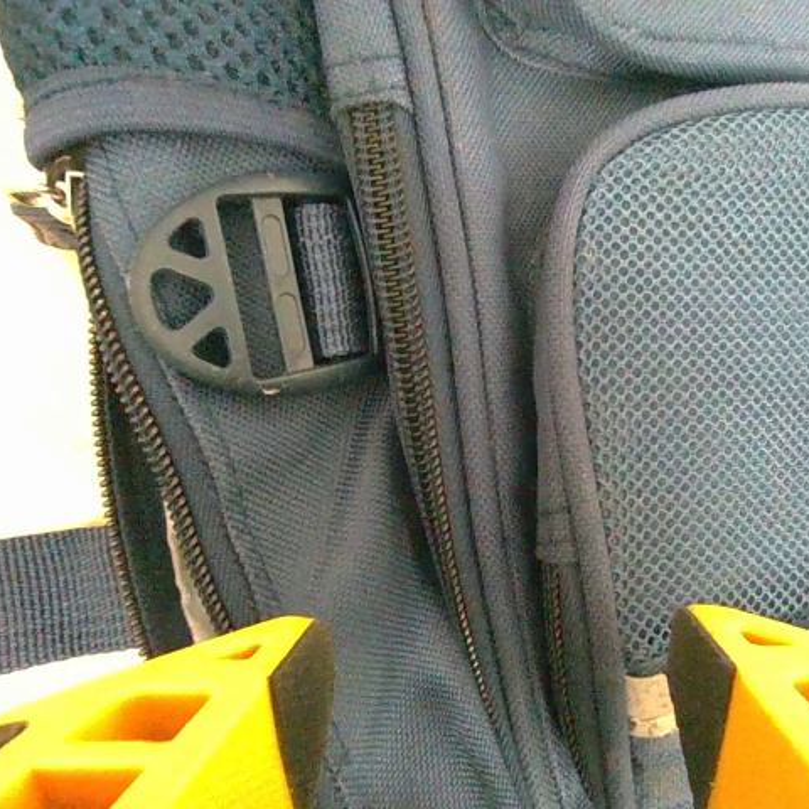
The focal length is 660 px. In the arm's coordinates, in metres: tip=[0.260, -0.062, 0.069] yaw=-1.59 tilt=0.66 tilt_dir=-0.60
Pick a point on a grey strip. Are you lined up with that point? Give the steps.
Grey strip: at (78, 108)
Going straight down, the gripper lands at: (409, 587)
Offset right in the image ~ -0.060 m
Offset up in the image ~ 0.081 m
Image right, in the arm's axes = (cos(yaw), sin(yaw)) = (cos(-1.59), sin(-1.59)) = (-0.019, -1.000)
Image up, in the arm's axes = (-sin(yaw), cos(yaw)) = (1.000, -0.019)
Move = offset right * image right + offset up * image up = -0.060 * (-0.019, -1.000) + 0.081 * (1.000, -0.019) = (0.082, 0.058) m
New position = tip + move = (0.260, -0.062) + (0.082, 0.058) = (0.342, -0.004) m
Length of the move = sqrt(0.082**2 + 0.058**2) = 0.100 m
Lined up (within 0.02 m)? 0.100 >= 0.02, so no
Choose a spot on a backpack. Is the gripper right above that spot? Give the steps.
Backpack: at (526, 327)
Going straight down, the gripper lands at: (409, 587)
Offset right in the image ~ 0.016 m
Offset up in the image ~ 0.051 m
Image right, in the arm's axes = (cos(yaw), sin(yaw)) = (cos(-1.59), sin(-1.59)) = (-0.019, -1.000)
Image up, in the arm's axes = (-sin(yaw), cos(yaw)) = (1.000, -0.019)
Move = offset right * image right + offset up * image up = 0.016 * (-0.019, -1.000) + 0.051 * (1.000, -0.019) = (0.051, -0.017) m
New position = tip + move = (0.260, -0.062) + (0.051, -0.017) = (0.311, -0.079) m
Length of the move = sqrt(0.051**2 + (-0.017)**2) = 0.054 m
Lined up (within 0.02 m)? 0.054 >= 0.02, so no
